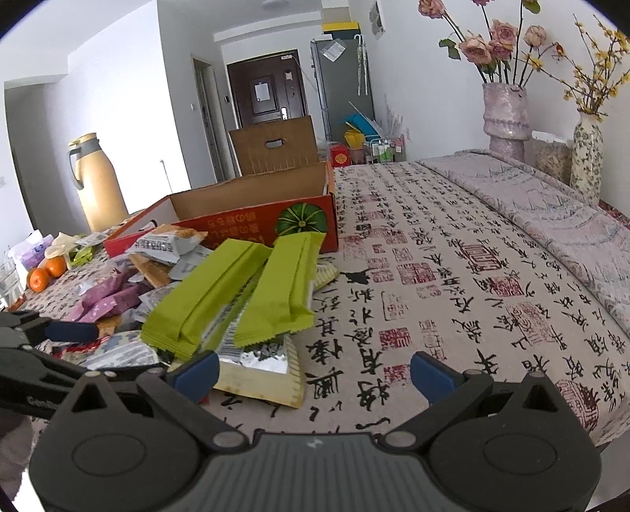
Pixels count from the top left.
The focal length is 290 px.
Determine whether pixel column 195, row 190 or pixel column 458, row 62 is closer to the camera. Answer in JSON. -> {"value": "pixel column 195, row 190"}
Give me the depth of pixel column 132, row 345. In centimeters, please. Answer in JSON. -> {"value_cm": 19}
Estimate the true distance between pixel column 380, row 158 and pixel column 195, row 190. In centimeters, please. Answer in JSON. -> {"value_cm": 171}
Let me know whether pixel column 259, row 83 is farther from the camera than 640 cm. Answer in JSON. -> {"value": false}
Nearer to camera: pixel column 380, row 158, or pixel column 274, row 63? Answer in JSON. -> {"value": "pixel column 380, row 158"}
